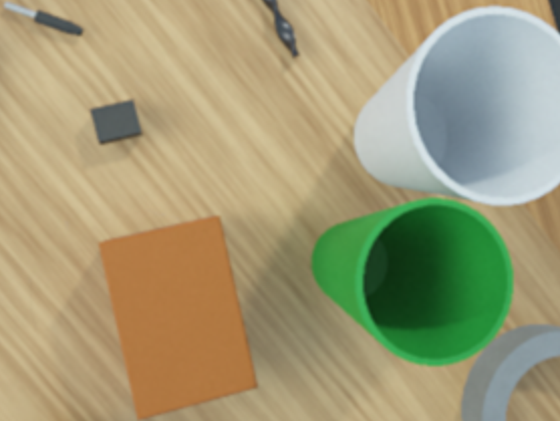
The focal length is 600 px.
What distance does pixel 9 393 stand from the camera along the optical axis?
0.326m

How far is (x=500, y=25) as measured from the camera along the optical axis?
282mm

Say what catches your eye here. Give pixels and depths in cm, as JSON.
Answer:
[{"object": "block", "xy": [178, 317], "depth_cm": 29.9}, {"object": "plug", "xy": [49, 21], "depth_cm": 32.6}, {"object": "cup", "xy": [420, 278], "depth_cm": 33.1}]

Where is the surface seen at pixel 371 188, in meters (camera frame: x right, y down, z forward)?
(0.056, -0.014, 0.372)

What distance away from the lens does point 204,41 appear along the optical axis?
13.83 inches

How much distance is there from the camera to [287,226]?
36.0cm

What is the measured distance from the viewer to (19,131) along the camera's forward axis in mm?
329

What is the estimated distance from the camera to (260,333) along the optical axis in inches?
14.02

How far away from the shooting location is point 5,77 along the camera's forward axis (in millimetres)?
328

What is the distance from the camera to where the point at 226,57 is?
0.354 metres
